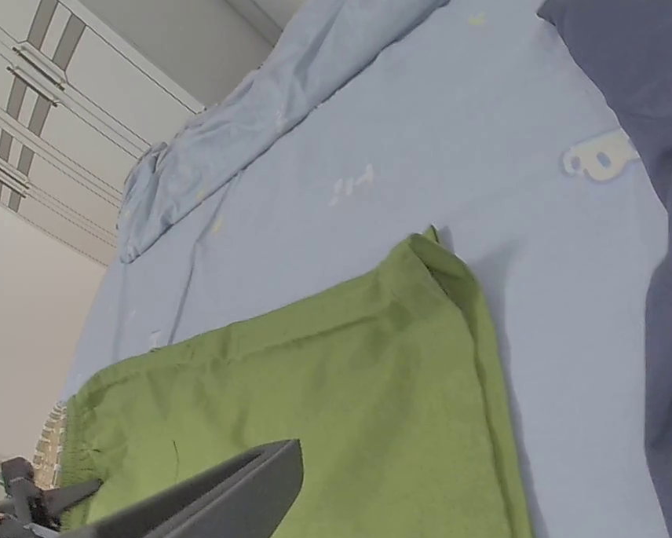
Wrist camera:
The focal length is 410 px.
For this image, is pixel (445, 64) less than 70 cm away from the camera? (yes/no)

Yes

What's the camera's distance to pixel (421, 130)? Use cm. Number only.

32.5

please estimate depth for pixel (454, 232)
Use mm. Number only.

239

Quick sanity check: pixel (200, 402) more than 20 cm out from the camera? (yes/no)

Yes

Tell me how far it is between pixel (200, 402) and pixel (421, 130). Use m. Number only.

0.295

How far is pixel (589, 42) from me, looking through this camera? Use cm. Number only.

20.1

